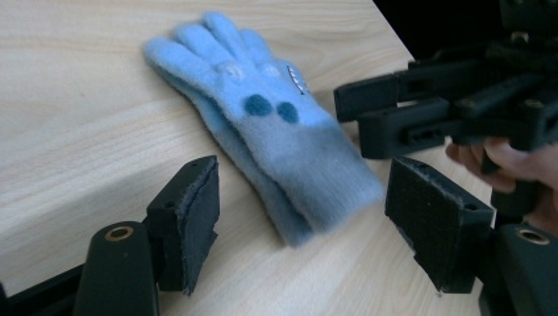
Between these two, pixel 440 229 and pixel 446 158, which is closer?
pixel 440 229

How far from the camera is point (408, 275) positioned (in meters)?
0.181

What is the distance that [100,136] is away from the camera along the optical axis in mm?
111

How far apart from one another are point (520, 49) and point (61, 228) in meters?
0.227

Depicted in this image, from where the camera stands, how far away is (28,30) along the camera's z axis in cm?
11.2

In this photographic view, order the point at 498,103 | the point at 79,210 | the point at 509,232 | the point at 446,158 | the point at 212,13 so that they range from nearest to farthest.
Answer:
the point at 509,232, the point at 79,210, the point at 498,103, the point at 212,13, the point at 446,158

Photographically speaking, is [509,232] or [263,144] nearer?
[509,232]

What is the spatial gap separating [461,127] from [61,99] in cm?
16.6

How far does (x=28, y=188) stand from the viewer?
9.1 centimetres

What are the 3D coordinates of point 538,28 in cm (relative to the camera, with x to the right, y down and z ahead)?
(14.2, -7.1, 15.5)

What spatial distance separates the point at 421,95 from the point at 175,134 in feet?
0.488

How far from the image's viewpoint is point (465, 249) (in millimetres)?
70

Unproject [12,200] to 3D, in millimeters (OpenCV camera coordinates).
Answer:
(-83, 13, 88)

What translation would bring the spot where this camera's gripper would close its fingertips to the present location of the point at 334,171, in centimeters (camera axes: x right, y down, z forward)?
(1.7, -0.1, 2.2)

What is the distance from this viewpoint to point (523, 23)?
162 mm

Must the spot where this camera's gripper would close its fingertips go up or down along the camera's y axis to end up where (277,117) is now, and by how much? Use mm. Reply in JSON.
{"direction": "up", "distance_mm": 27}

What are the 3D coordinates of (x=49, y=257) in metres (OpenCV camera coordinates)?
(-0.071, 0.031, 0.087)

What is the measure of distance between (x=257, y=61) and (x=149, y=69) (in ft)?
0.190

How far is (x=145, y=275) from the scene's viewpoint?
52 mm

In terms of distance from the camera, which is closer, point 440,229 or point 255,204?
point 440,229

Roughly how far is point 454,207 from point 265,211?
0.087 metres

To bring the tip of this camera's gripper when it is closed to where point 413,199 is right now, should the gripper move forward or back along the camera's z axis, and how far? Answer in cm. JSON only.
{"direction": "back", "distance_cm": 2.6}

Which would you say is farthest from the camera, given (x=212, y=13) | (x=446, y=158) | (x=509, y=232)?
(x=446, y=158)

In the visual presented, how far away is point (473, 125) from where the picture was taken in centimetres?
12.5

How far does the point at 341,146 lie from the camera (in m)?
0.150

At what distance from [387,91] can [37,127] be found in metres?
0.174

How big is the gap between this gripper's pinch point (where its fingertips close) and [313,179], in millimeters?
18
